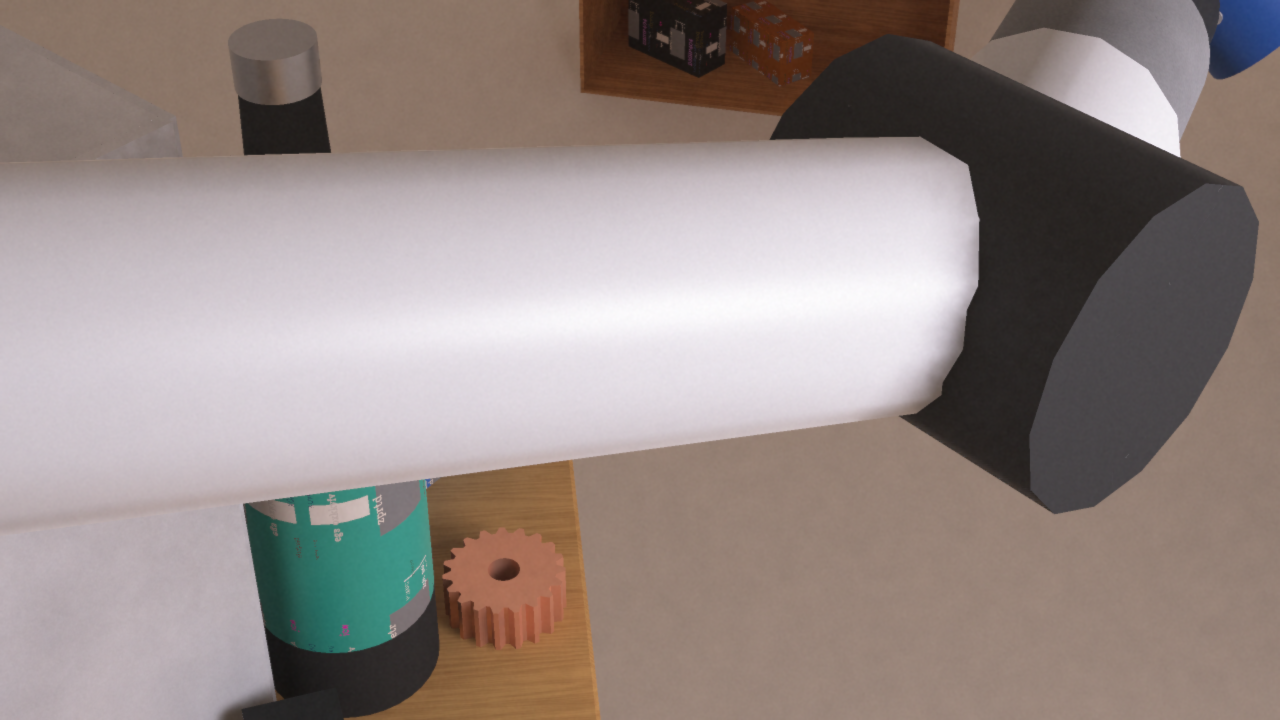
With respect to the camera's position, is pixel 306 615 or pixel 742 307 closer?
pixel 742 307

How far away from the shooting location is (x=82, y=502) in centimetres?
34.2

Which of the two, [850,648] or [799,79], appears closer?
[850,648]

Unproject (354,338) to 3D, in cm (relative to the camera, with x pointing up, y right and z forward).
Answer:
(0.4, -5.5, 35.4)

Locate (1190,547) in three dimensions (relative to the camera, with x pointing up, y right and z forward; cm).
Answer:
(-20.8, 61.2, 203.3)

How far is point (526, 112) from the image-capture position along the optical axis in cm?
278.1

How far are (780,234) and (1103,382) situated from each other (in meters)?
0.097

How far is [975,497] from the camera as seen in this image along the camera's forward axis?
2.097 meters

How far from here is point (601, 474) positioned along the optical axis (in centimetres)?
212.5

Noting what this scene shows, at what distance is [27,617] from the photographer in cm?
62.6

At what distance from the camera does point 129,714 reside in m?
0.688

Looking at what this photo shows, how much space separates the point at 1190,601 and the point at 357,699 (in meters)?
1.397

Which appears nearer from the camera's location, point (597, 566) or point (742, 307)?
point (742, 307)

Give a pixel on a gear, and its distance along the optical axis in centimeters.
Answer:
[504, 588], 80.6 centimeters

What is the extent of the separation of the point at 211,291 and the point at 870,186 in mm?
164

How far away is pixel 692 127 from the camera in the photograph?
2748 millimetres

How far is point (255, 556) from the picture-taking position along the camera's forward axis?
2.418 feet

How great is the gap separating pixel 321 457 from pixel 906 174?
0.161 m
